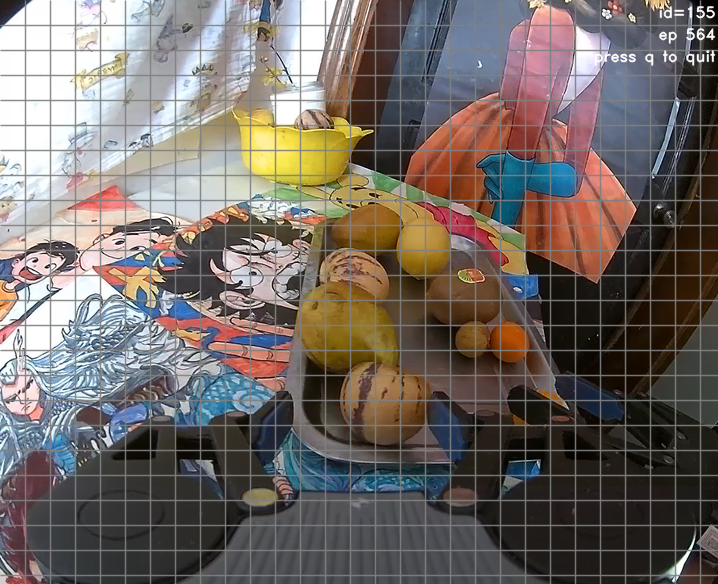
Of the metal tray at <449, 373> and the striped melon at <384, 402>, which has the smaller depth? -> the striped melon
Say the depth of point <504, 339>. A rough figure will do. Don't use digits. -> two hundred forty-seven millimetres
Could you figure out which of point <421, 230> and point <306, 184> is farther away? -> point <306, 184>
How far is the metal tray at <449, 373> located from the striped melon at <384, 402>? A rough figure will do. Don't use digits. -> one hundred three millimetres
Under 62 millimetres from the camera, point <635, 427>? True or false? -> false
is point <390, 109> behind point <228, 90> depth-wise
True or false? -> true
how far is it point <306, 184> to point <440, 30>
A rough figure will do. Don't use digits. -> five hundred fifty millimetres
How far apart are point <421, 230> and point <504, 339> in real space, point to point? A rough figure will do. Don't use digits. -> one hundred thirty millimetres
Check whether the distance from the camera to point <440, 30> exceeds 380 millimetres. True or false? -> true
